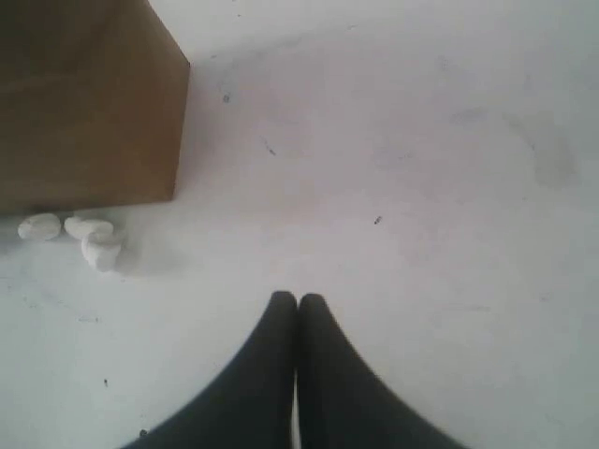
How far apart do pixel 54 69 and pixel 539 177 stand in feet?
0.972

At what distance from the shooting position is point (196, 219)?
13.59 inches

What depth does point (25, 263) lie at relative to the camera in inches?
13.99

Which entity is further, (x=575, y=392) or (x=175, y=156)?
(x=175, y=156)

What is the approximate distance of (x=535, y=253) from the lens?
288 mm

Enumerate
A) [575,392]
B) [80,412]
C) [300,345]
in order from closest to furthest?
[300,345]
[575,392]
[80,412]

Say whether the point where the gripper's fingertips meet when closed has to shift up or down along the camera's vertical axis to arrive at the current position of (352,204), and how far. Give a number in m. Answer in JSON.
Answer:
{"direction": "up", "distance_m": 0.032}

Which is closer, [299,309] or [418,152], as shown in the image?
[299,309]

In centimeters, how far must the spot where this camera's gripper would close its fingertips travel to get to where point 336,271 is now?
18.8

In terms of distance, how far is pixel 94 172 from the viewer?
31.0 cm

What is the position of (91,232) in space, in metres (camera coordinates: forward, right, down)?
(0.339, -0.151, 0.020)

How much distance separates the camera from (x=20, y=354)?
32.2 centimetres

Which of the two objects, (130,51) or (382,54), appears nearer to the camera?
(130,51)

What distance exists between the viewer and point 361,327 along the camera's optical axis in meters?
0.286

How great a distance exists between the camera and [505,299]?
0.278m

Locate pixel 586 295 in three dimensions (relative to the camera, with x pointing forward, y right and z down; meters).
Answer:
(0.271, 0.168, 0.053)

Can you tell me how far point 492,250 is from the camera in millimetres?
293

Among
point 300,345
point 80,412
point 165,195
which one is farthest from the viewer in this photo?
point 165,195

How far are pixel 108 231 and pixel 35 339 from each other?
8.8cm

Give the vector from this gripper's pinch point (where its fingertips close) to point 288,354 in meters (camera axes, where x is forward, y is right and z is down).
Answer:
(-0.031, -0.001, -0.003)

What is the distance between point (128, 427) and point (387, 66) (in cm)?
31.9

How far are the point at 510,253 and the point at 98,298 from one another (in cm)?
28.0

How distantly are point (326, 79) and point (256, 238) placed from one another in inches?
5.92

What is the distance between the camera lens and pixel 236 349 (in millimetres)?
295

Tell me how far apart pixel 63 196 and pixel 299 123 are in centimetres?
18.5

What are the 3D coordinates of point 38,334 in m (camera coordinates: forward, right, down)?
(0.326, -0.182, 0.091)

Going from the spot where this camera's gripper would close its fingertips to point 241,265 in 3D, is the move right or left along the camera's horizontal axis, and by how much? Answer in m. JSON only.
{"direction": "left", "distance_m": 0.039}
